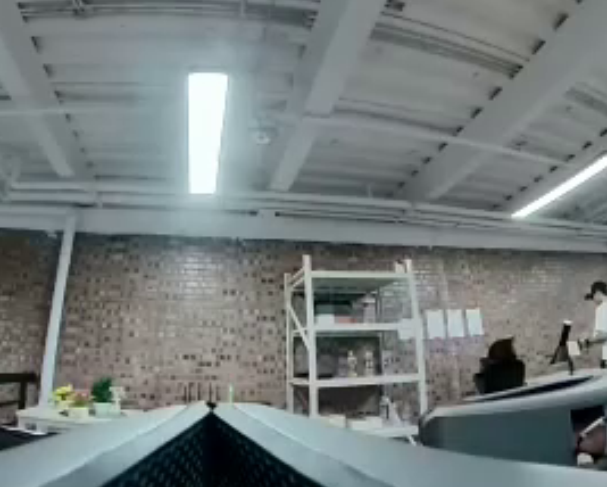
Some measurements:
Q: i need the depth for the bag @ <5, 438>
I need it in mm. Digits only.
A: 843
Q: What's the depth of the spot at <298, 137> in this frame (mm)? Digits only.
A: 2297
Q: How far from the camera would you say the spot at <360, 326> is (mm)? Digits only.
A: 2709
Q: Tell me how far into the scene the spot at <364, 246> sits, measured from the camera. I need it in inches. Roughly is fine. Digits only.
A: 146
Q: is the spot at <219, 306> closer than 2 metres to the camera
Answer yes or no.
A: no
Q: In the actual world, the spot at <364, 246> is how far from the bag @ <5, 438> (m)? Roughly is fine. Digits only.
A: 3.39
